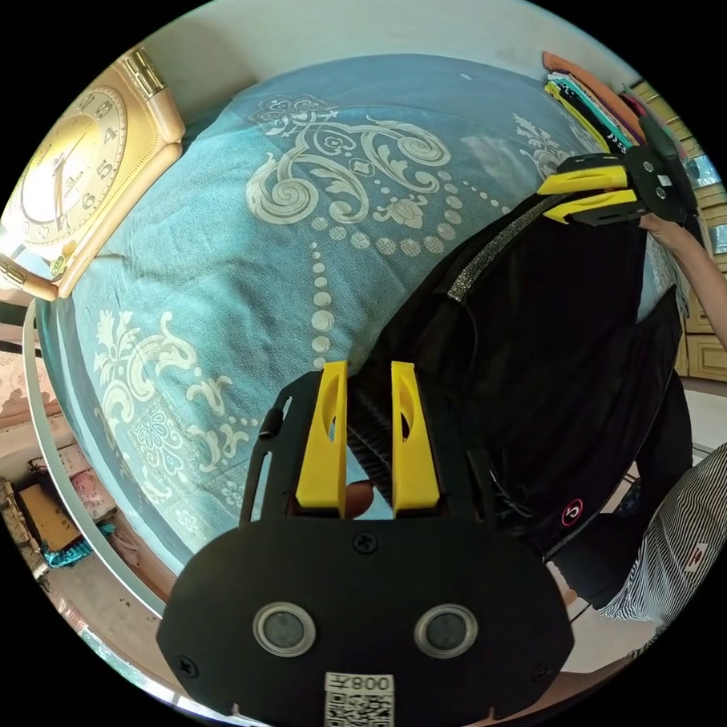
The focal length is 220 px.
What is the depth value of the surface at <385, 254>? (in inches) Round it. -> 8
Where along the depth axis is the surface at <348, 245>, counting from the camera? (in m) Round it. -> 0.21
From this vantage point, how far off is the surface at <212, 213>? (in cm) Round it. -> 20
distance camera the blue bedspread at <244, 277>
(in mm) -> 204
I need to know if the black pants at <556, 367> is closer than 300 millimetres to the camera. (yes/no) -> yes
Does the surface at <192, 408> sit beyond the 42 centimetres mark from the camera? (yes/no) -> no
